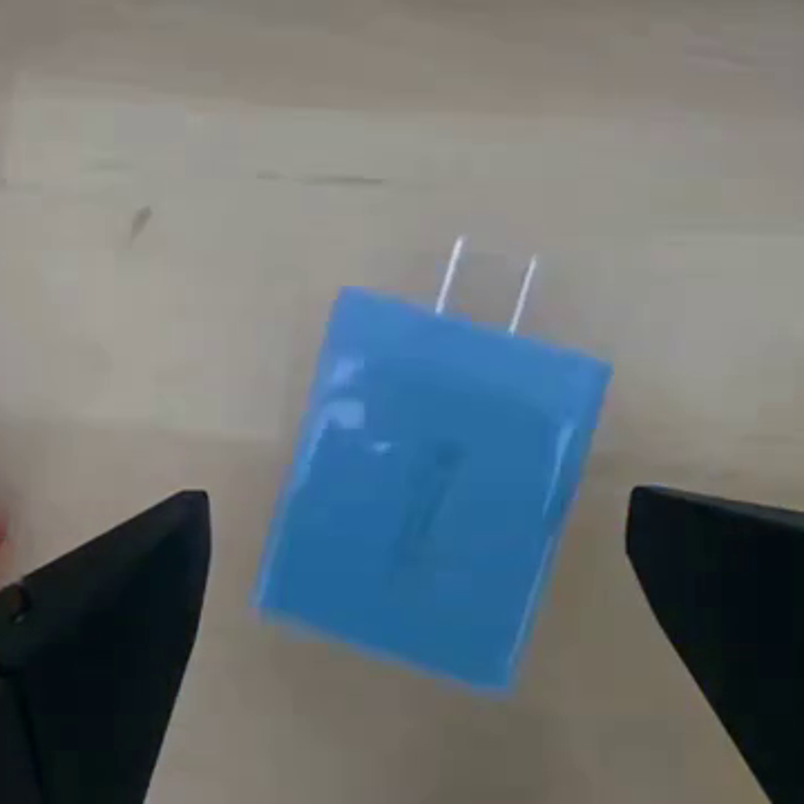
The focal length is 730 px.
Input: Estimate depth: the blue plug-in block. Give it in inches.
Output: About 4.3 inches from the camera.
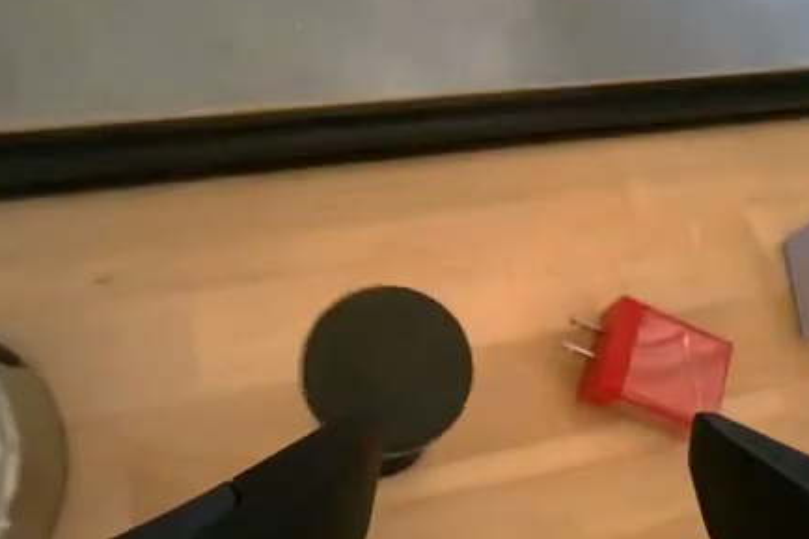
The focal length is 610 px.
Input: Estimate depth: the black-capped hourglass. Give it in inches.
Output: About 6.4 inches from the camera.
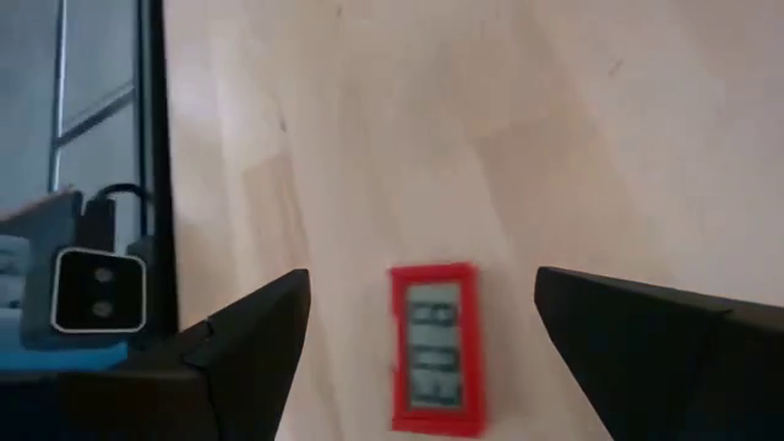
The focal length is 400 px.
Input: Estimate depth: the flat red rectangle located at (434, 349). Give it in inches.
Output: About 6.0 inches from the camera.
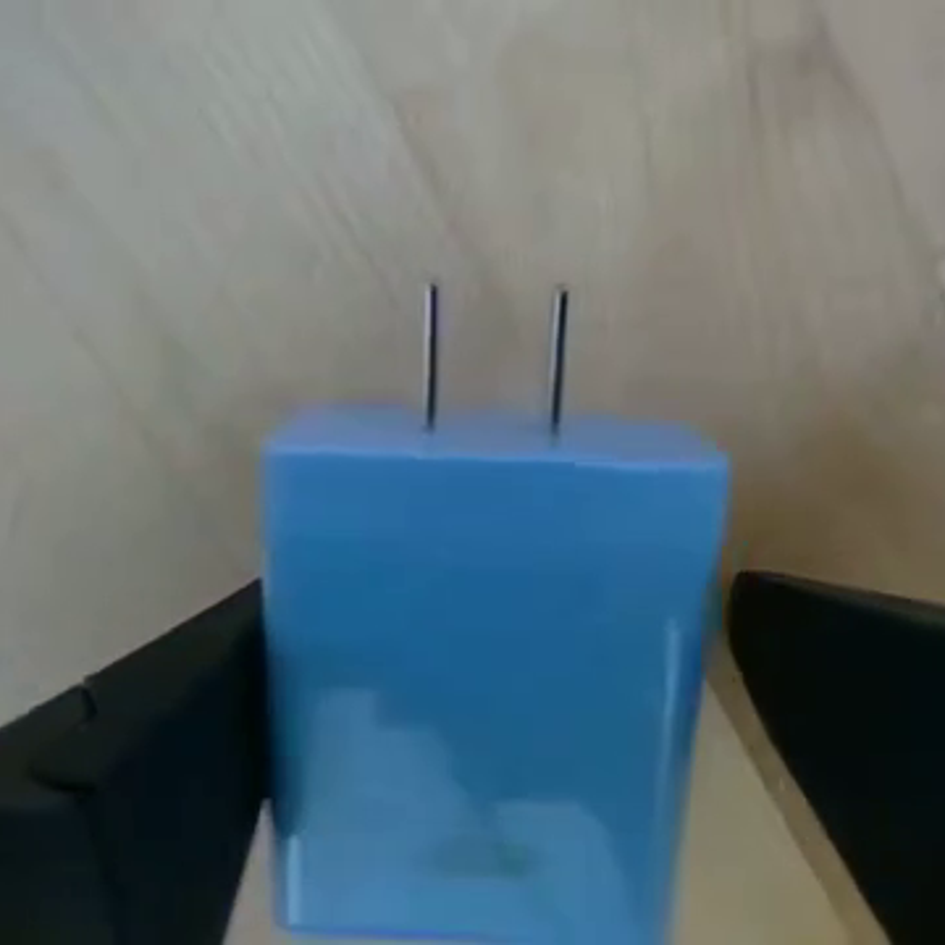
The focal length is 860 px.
Input: Estimate depth: the blue plug block located at (492, 568). Give it in inches.
Output: About 3.2 inches from the camera.
